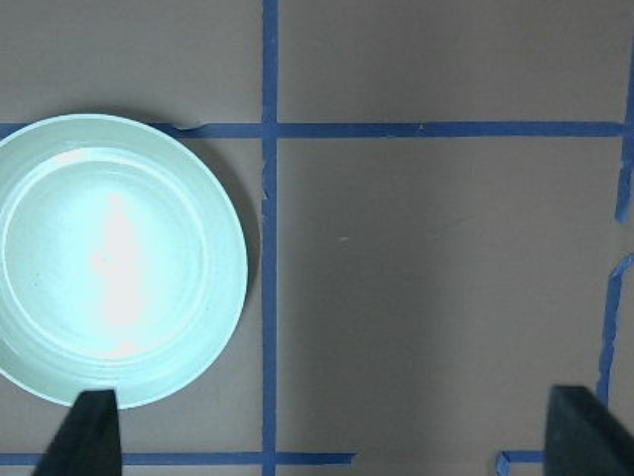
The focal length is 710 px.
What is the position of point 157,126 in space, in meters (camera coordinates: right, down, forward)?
(-0.104, -0.072, 0.458)

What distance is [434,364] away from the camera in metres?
0.50

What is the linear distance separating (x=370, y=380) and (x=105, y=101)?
26.2 centimetres

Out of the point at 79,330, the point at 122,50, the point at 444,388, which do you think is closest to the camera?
the point at 122,50

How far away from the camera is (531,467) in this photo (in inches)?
20.70

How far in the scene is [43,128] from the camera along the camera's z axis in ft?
1.43

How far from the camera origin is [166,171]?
0.45 m

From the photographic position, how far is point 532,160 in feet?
1.56

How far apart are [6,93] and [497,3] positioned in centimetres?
31.8

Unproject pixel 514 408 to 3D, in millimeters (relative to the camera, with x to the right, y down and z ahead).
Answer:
(140, 121, 515)

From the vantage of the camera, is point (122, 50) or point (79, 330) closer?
point (122, 50)

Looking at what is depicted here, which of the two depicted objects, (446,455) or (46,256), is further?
(446,455)

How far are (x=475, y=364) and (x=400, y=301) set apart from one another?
0.07 meters

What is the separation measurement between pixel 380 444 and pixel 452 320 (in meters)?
0.10

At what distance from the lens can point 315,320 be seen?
1.613 feet

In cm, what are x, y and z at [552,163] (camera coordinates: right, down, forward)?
(15.5, -4.9, 47.7)

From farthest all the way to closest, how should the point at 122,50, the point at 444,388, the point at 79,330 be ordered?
the point at 444,388
the point at 79,330
the point at 122,50

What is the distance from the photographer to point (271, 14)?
0.45 m

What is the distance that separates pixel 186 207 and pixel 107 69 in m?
0.10

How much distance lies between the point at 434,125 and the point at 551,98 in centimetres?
7.7

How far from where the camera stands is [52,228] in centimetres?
46.1

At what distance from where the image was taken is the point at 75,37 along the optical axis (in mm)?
444

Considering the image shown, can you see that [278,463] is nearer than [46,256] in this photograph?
No
